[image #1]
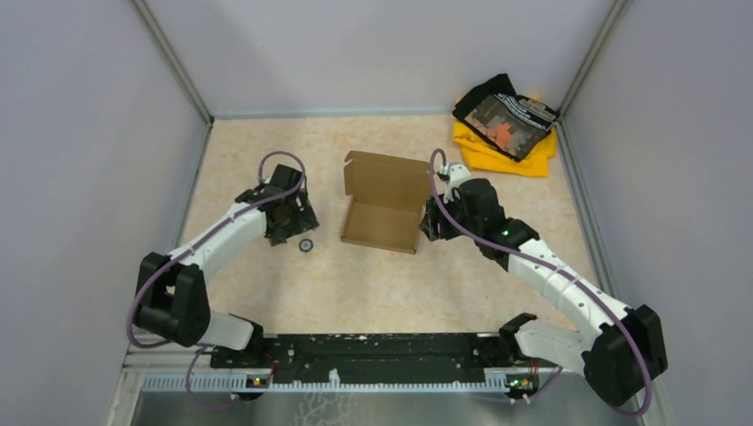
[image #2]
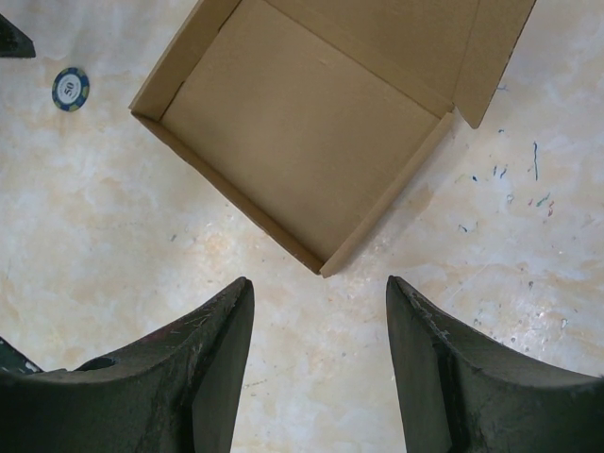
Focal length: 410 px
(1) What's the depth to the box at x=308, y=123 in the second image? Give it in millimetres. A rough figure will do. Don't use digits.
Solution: three hundred three millimetres
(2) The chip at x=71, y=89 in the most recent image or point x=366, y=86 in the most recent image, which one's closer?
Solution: point x=366, y=86 in the most recent image
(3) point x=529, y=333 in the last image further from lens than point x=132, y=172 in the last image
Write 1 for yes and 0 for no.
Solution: 0
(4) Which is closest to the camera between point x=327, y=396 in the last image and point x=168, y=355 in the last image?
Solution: point x=168, y=355 in the last image
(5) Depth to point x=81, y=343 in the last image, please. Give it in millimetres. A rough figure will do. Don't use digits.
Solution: three hundred sixty-three millimetres
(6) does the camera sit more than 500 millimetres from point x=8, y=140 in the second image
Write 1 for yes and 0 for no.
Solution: 0
